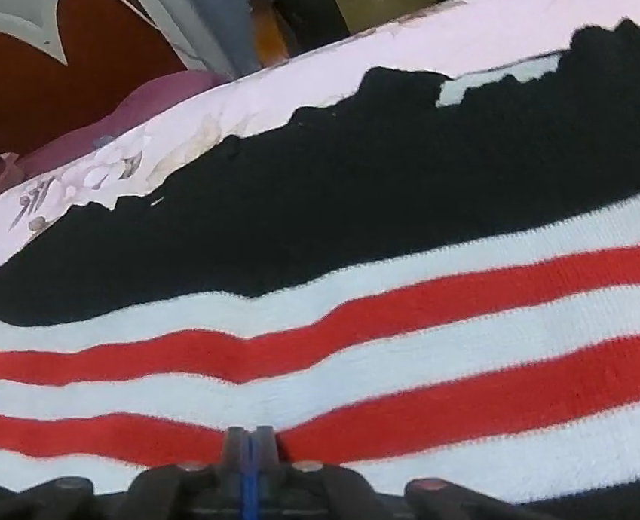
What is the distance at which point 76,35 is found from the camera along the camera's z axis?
4.830 ft

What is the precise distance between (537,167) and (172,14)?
1.482 metres

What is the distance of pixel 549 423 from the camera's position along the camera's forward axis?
0.371 feet

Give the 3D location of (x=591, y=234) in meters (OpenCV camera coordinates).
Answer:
(0.077, -0.009, 0.145)

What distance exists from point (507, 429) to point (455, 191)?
0.089m

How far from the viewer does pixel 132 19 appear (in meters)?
1.429

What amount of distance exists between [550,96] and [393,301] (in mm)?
109

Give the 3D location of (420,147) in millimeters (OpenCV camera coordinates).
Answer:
(38, -43, 207)

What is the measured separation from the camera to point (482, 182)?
0.180 metres

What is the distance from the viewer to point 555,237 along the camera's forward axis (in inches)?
5.91

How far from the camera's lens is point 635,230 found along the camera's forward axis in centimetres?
13.9

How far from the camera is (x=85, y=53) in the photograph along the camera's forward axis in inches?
59.19

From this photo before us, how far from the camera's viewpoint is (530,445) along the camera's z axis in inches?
4.39

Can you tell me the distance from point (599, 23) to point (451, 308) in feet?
0.603

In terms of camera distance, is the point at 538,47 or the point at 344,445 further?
the point at 538,47

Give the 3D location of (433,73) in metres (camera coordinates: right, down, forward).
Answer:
(0.054, -0.088, 0.250)

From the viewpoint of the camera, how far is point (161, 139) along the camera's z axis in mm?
372

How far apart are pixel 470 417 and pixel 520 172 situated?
9.0 cm

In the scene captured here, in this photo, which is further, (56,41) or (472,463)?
(56,41)

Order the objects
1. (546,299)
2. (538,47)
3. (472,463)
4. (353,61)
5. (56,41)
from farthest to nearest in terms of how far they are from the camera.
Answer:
1. (56,41)
2. (353,61)
3. (538,47)
4. (546,299)
5. (472,463)

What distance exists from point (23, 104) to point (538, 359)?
1.894 meters

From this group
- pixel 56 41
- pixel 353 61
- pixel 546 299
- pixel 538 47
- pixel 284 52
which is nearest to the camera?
pixel 546 299

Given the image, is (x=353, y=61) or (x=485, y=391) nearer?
(x=485, y=391)
